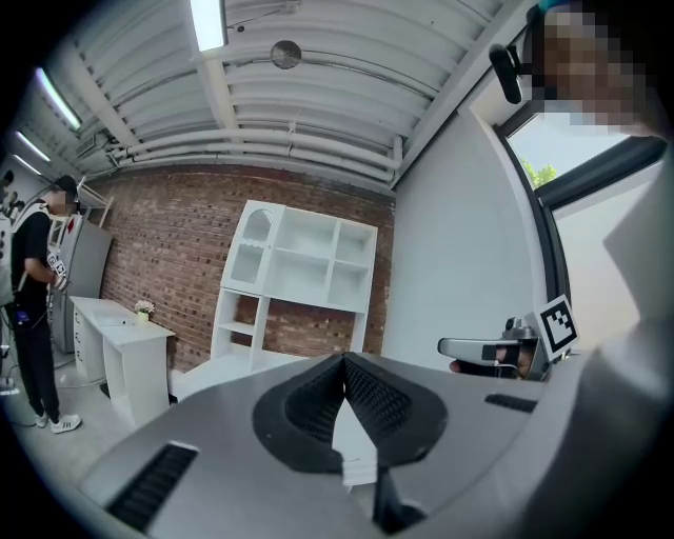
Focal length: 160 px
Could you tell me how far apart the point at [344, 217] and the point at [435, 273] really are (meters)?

0.936 m

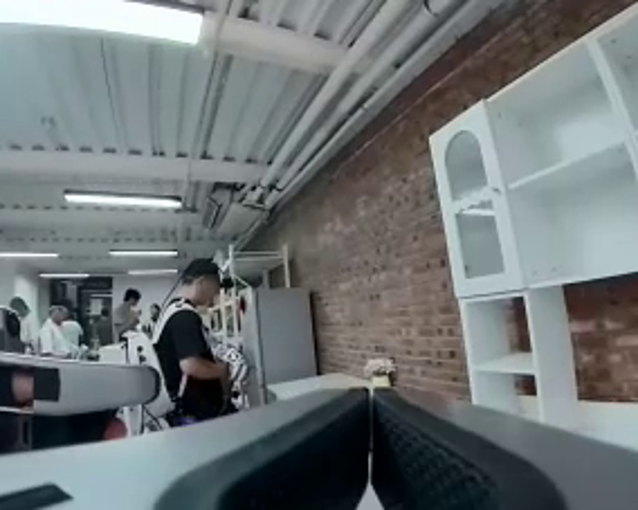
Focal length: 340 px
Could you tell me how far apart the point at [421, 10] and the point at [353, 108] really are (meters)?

0.889 m

